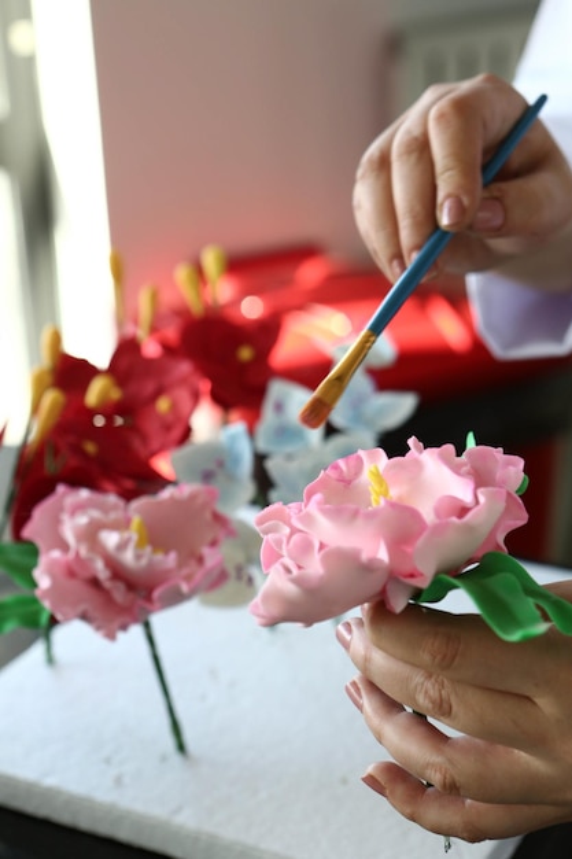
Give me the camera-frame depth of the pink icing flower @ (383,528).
44.2 cm.
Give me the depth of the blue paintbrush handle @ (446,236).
65.2 cm.
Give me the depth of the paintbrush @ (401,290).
58.3 cm.
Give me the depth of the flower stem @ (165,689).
63.9 cm.
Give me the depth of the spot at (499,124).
69.1 cm.
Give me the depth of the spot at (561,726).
46.8 cm.
